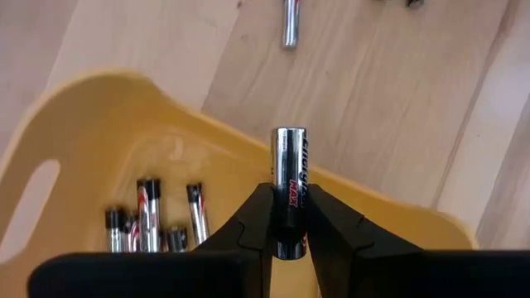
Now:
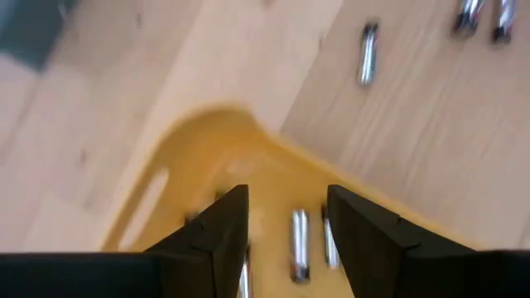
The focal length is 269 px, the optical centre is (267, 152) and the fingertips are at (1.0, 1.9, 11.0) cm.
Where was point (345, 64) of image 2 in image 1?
[268, 27]
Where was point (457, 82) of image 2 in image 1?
[379, 43]
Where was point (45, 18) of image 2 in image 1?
out of view
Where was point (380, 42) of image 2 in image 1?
[303, 2]
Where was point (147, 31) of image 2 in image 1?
out of view
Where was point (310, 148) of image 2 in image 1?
[237, 121]
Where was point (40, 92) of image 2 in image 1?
out of view
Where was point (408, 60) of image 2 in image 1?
[332, 22]
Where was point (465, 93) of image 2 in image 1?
[387, 55]
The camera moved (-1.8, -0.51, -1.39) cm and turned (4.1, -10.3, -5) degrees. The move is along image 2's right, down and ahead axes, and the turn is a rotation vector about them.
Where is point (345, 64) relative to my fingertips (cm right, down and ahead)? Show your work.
In image 1: (268, 27)
Lens distortion: small
Corrected for the turn = (268, 27) rotated by (-4.1, 10.3, 5) degrees = (326, 50)
Shift in x = 326 - 345 = -19 px
Pixels from centre = 326 - 267 = 59 px
Depth = (focal length × move right - pixels from centre × move ahead) / shift = (269 × (-1.8) - 59 × (-1.39)) / (-19) = (-484.2 - (-82.01)) / (-19) = -402.19 / (-19) = 21.2 cm
Right of the camera = (x - centre x) × depth / focal length = (345 - 267) × 21.2 / 269 = 6.1 cm
Down from the camera = (y - centre y) × depth / focal length = (64 - 152) × 21.2 / 269 = -6.9 cm
Offset = (right, down, depth) - fingertips = (6.1, -6.9, 21.2) - (1.0, 1.9, 11.0) = (5.1, -8.8, 10.2) cm
Would closing now pinch that exact spot? no
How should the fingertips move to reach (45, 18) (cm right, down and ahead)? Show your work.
In image 1: out of view, so can't triangulate
Depth ≈ 18.9 cm
Right of the camera ≈ -15.8 cm
Down from the camera ≈ -9.5 cm
Offset = (right, down, depth) - fingertips = (-15.8, -9.5, 18.9) - (1.0, 1.9, 11.0) = (-16.8, -11.4, 7.9) cm
Would closing now pinch that exact spot? no
